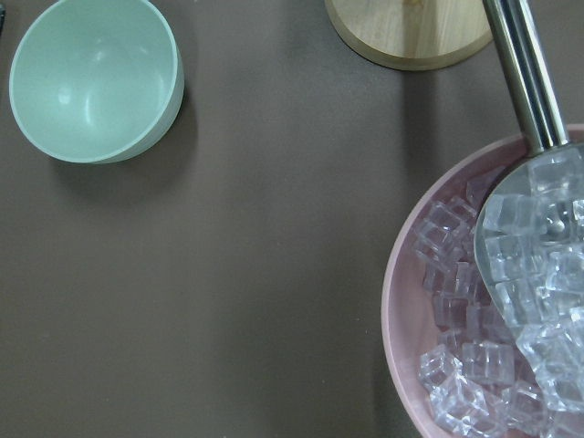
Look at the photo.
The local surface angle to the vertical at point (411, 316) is 24°.
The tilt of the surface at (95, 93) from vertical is 74°.
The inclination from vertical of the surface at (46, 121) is 28°.
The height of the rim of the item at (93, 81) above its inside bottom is 0.052 m.
